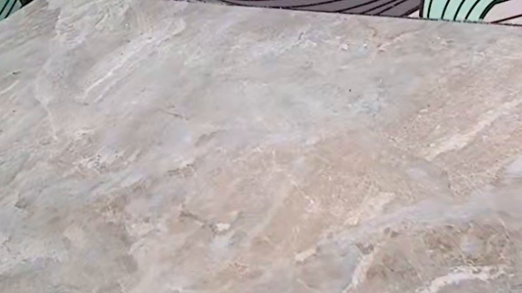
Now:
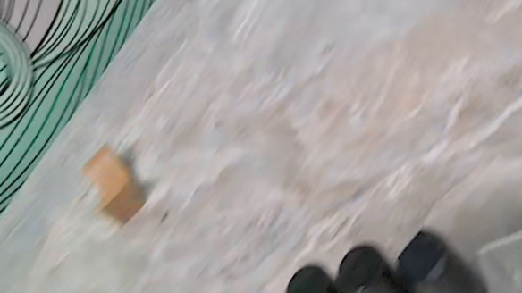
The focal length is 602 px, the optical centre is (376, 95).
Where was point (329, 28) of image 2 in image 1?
[213, 111]
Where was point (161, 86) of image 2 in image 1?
out of view
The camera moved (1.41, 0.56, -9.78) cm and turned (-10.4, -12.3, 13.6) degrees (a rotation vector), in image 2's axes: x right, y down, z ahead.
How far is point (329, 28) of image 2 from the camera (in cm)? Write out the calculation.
Match in image 1: (213, 111)
Lens distortion: small
Without the rotation = (213, 111) rotated by (10.4, 12.3, -13.6) degrees = (340, 25)
Disparity in x = 340 - 329 = 11 px
Pixels from centre = 340 - 376 = -36 px
Depth = (focal length · move right - pixels from centre · move ahead) / disparity = (602 · 1.41 - (-36) · (-9.78)) / 11 = (848.82 - 352.08) / 11 = 496.74 / 11 = 45.2 cm
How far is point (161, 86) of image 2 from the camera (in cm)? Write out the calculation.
Match in image 1: out of view, so can't triangulate
Depth ≈ 51.3 cm
